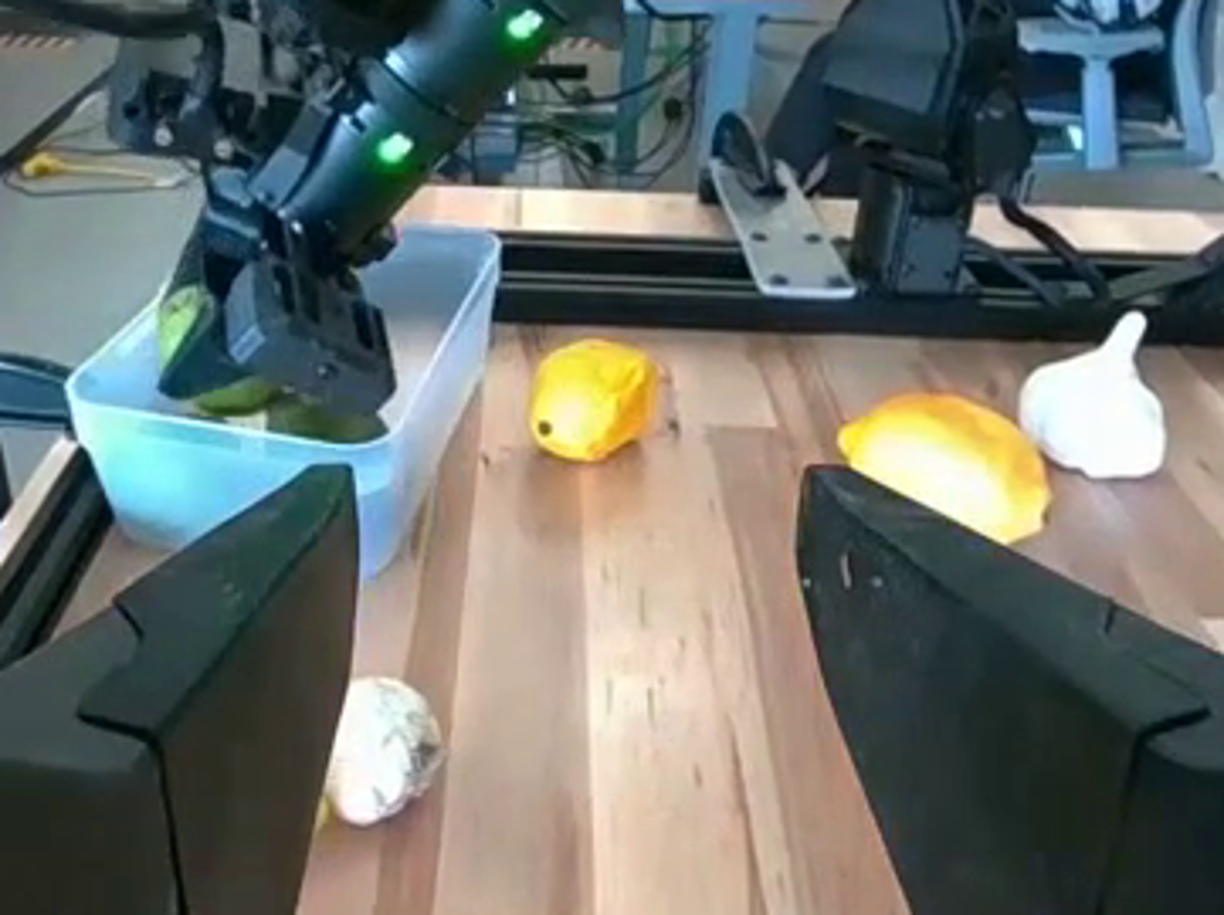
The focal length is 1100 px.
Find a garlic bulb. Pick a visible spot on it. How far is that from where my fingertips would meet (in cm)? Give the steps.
Where the fingertips would meet: pixel (593, 523), depth: about 11.0 cm
Garlic bulb: pixel (384, 767), depth: about 30.2 cm
Ahead = object depth - fingertip depth = 30.2 - 11.0 = 19.2 cm
Right of the fingertips: about -4.0 cm
Down from the fingertips: about 10.1 cm
Distance = sqrt(ahead^2 + right^2 + down^2) = sqrt(19.2^2 + (-4.0)^2 + 10.1^2) = 22.1 cm
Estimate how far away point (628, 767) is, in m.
0.336
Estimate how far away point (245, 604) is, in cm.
7.3
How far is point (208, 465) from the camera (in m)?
0.398
